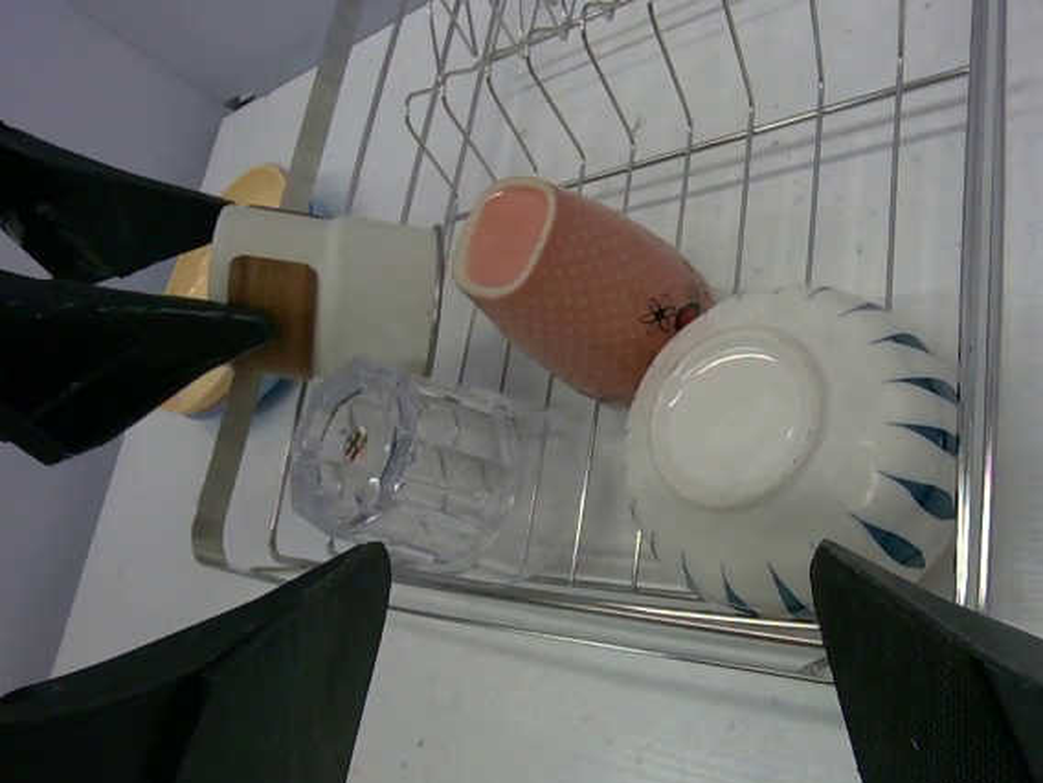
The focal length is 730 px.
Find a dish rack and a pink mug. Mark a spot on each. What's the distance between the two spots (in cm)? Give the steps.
Dish rack: pixel (818, 138), depth ≈ 31.0 cm
Pink mug: pixel (573, 280), depth ≈ 23.1 cm
Difference in the image plane ≈ 13.0 cm
Depth difference = 31.0 - 23.1 = 7.9 cm
Total distance = sqrt(difference in the image plane^2 + depth difference^2) = sqrt(13.0^2 + 7.9^2) = 15.2 cm
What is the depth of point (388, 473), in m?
0.249
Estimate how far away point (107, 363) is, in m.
0.235
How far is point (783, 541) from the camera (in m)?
0.196
